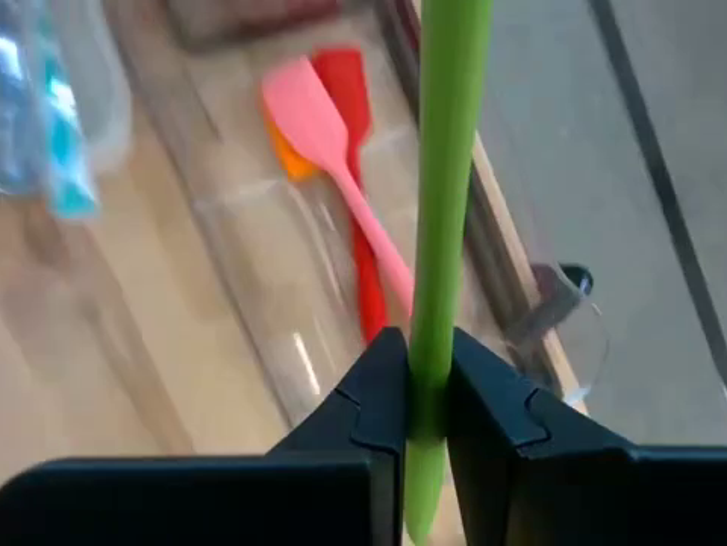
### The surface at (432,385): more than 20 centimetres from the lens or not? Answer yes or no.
No.

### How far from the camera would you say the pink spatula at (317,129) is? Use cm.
30.7 centimetres.

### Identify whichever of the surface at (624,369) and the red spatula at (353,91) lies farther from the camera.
The surface at (624,369).

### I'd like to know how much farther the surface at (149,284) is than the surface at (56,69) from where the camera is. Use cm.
7.8 centimetres.

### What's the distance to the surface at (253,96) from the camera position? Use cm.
30.9 centimetres.

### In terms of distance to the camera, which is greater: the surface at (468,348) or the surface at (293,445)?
The surface at (468,348).

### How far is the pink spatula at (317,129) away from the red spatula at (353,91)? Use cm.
4.0 centimetres.

